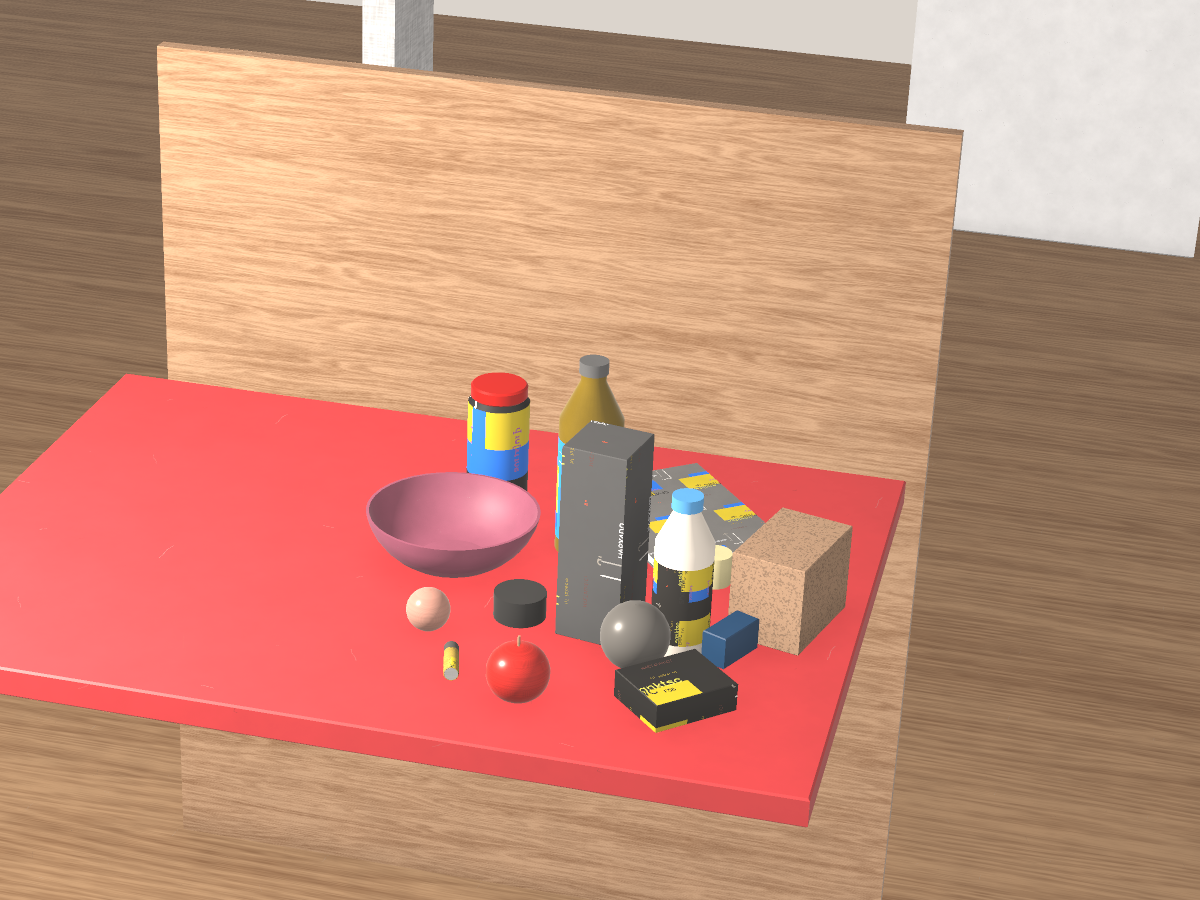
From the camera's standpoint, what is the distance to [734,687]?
7.653 ft

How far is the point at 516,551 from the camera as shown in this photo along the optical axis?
2.536 meters

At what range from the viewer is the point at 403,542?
2.500m

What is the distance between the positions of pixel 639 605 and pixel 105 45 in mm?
4696

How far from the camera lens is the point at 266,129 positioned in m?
2.978

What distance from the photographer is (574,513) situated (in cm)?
239.9

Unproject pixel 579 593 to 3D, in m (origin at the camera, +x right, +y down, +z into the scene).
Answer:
(-0.020, 0.137, 2.432)

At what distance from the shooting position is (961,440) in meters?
4.672

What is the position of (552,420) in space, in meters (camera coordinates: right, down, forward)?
(-0.057, -0.035, 3.047)

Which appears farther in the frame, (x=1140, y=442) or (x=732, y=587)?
(x=1140, y=442)

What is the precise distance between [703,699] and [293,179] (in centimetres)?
98.3

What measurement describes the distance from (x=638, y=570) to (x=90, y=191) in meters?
3.518

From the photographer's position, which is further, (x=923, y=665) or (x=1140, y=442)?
(x=1140, y=442)

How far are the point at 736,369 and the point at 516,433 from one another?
41.8cm

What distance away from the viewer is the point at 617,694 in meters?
2.353

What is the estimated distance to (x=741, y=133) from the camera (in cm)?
284.4

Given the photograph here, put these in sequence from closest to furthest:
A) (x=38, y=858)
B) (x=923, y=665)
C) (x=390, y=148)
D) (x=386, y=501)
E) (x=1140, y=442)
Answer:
1. (x=386, y=501)
2. (x=390, y=148)
3. (x=38, y=858)
4. (x=923, y=665)
5. (x=1140, y=442)

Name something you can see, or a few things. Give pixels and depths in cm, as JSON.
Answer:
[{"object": "ball", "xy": [428, 609], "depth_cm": 243.1}, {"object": "bottle", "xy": [684, 571], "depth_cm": 238.4}]
